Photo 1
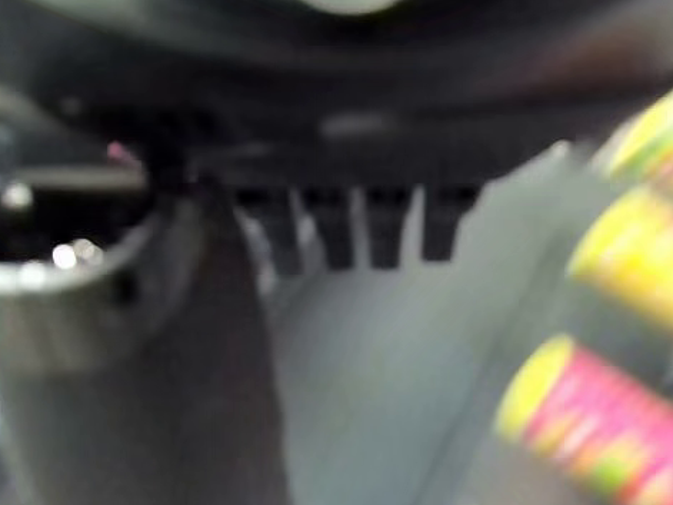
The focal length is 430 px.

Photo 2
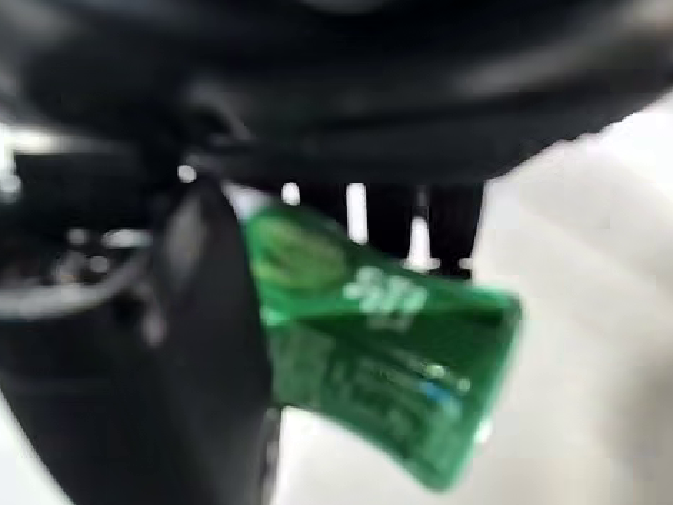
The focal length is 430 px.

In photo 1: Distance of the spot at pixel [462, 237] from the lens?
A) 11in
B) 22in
B
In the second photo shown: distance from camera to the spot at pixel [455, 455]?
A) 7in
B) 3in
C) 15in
B
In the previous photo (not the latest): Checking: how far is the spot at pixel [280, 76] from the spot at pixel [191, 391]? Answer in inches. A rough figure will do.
2in
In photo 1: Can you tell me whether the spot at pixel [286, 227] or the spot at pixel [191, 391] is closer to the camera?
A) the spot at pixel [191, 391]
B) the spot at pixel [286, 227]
A
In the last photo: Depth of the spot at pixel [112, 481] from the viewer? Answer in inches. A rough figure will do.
3in
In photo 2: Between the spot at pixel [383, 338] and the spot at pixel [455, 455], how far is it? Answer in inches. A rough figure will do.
1in
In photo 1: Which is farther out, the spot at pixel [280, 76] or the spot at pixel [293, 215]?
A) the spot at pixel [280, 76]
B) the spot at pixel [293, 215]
B
